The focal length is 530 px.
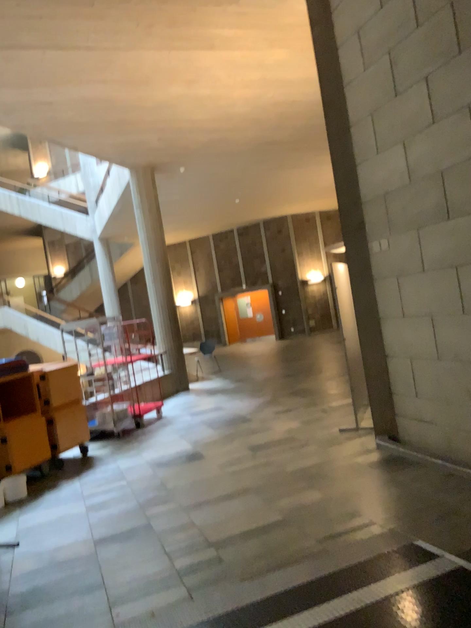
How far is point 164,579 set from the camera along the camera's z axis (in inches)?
131

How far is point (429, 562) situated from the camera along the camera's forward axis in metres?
2.97

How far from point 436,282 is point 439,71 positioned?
1.67 m

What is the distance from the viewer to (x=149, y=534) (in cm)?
404

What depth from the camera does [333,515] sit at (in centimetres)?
384

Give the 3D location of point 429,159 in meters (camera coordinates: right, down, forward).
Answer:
(1.59, -1.26, 4.36)

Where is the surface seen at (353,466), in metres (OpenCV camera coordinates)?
(1.06, 1.40, 4.80)

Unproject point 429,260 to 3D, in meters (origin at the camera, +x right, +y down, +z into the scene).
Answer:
(1.66, -0.45, 4.53)

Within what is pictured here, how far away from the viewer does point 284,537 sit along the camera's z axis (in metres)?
3.62

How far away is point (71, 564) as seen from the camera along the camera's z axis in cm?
375

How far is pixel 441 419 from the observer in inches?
181

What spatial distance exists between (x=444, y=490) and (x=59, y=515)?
3.31m

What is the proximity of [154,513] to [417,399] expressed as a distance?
2565mm

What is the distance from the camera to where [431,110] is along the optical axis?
4.23 m

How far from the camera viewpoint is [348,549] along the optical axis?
3287mm
